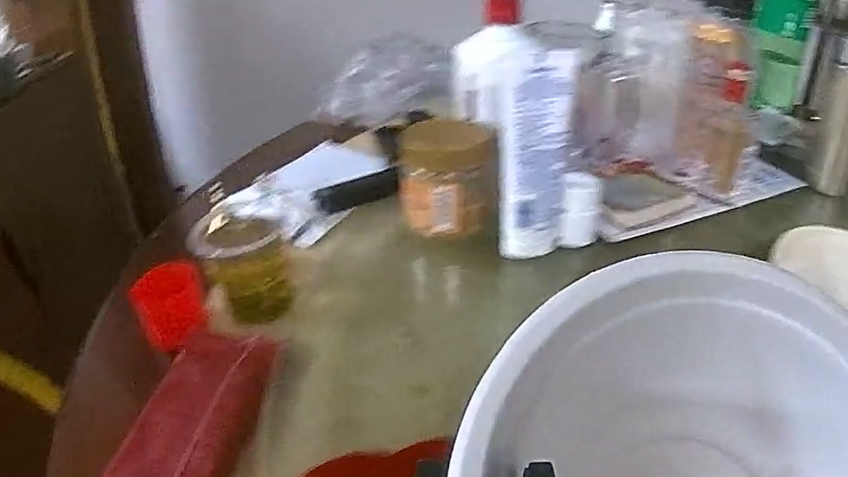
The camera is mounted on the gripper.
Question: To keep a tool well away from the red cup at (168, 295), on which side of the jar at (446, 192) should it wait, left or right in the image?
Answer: right

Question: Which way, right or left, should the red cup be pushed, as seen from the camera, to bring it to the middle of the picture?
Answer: right

